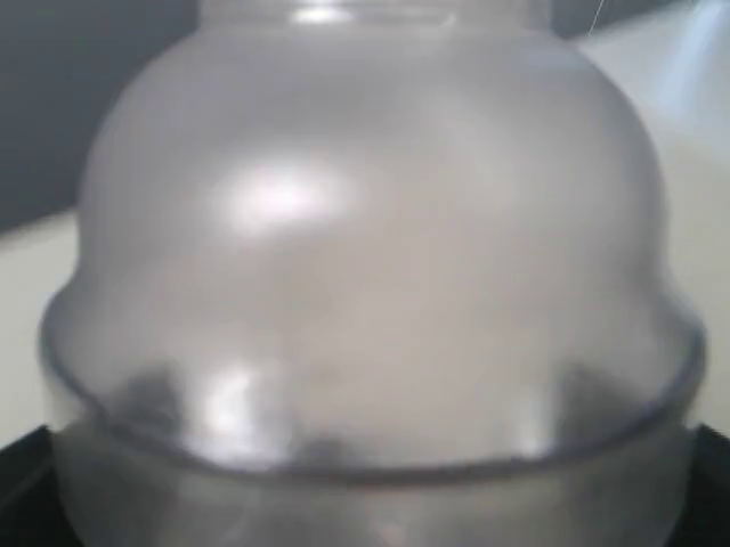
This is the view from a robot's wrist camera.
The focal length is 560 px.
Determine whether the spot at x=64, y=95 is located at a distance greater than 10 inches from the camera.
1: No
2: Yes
2

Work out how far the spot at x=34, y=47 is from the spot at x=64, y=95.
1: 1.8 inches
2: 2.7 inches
2

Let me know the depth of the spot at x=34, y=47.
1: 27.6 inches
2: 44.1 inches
1

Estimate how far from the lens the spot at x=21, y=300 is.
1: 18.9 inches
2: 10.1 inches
1

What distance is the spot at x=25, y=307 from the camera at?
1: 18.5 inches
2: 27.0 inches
1

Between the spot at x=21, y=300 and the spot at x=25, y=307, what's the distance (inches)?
0.5 inches

